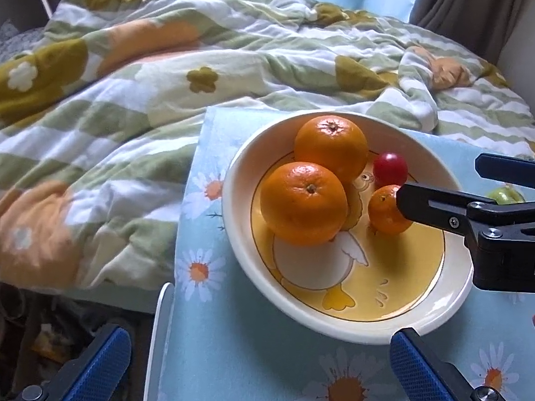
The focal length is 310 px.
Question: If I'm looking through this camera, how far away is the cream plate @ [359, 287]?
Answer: About 207mm.

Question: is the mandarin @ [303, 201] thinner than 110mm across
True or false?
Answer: true

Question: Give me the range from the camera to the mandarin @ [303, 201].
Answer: Maybe 186mm.

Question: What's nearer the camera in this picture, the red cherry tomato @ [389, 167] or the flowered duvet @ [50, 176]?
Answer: The red cherry tomato is closer.

